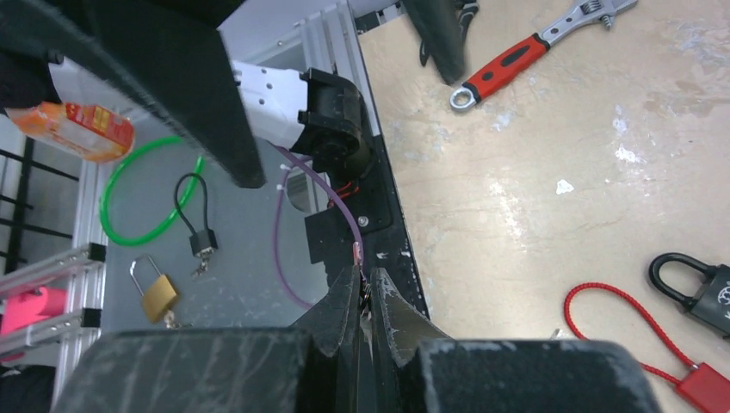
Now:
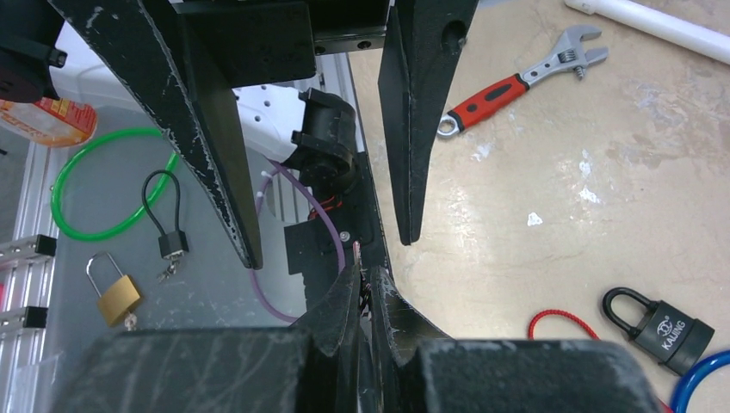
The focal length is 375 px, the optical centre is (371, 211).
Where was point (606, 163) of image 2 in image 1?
[645, 116]
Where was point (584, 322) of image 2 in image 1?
[628, 294]
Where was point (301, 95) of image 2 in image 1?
[302, 76]
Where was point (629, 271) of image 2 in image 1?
[680, 234]
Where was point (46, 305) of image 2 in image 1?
[100, 306]
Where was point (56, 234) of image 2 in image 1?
[105, 241]
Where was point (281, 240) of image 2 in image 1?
[303, 231]
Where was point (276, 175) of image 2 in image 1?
[296, 168]
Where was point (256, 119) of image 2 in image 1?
[261, 102]
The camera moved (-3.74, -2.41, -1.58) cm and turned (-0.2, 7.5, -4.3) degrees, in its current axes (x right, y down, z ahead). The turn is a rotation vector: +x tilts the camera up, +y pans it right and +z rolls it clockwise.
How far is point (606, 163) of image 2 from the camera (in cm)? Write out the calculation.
In image 1: (645, 116)
Lens distortion: small
Corrected for the turn = (645, 116) rotated by (0.2, -7.5, 4.3) degrees = (582, 140)
Shift in x = 582 - 606 = -24 px
Pixels from centre = 582 - 371 = 211 px
Depth = (focal length × move right - pixels from centre × move ahead) / shift = (375 × (-3.74) - 211 × (-1.58)) / (-24) = (-1402.5 - (-333.38)) / (-24) = -1069.12 / (-24) = 44.5 cm
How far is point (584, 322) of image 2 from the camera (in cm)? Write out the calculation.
In image 1: (628, 294)
Lens distortion: small
Corrected for the turn = (628, 294) rotated by (0.2, -7.5, 4.3) degrees = (555, 302)
Shift in x = 555 - 584 = -29 px
Pixels from centre = 555 - 371 = 184 px
Depth = (focal length × move right - pixels from centre × move ahead) / shift = (375 × (-3.74) - 184 × (-1.58)) / (-29) = (-1402.5 - (-290.72)) / (-29) = -1111.78 / (-29) = 38.3 cm
